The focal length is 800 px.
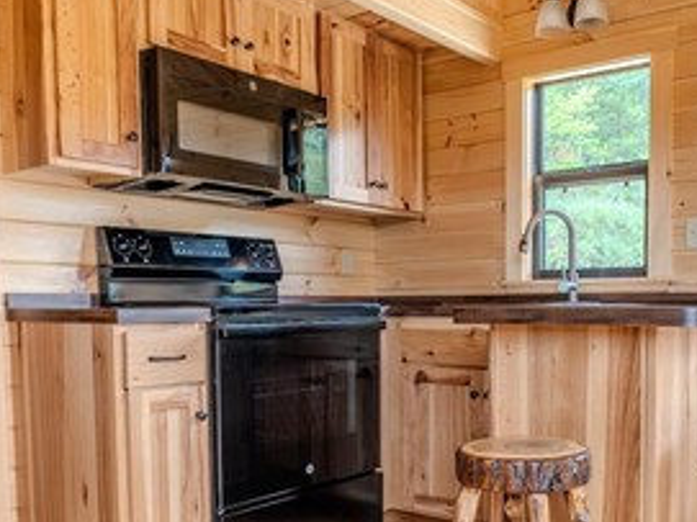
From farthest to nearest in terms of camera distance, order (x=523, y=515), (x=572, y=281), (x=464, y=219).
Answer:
(x=464, y=219) → (x=572, y=281) → (x=523, y=515)

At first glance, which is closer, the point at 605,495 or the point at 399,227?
the point at 605,495

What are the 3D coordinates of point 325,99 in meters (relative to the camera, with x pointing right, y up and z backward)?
(-0.07, 0.67, -3.52)

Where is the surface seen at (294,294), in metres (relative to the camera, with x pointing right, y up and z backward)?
(-0.23, -0.17, -3.76)

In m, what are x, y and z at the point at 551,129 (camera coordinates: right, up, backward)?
(0.94, 0.59, -3.61)

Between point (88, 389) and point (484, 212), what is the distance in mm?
1981

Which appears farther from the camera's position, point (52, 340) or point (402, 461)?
point (402, 461)

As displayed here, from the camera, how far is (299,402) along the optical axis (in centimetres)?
289

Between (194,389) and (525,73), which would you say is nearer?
(194,389)

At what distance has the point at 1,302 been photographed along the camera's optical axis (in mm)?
2828

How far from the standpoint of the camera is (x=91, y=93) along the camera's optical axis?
2.81 m

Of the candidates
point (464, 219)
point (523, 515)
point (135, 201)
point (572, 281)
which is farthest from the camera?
point (464, 219)

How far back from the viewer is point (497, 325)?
207 centimetres

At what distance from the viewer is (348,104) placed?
12.0 feet

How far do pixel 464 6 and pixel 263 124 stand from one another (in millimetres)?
1043

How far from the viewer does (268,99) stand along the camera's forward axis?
3236mm

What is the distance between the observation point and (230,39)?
319 cm

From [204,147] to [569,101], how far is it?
1.62m

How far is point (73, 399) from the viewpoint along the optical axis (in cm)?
258

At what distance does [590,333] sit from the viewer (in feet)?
6.33

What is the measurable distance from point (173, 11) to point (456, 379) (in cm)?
168

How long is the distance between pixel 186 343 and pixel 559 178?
1.84 m

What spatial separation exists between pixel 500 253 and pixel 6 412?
6.90 ft
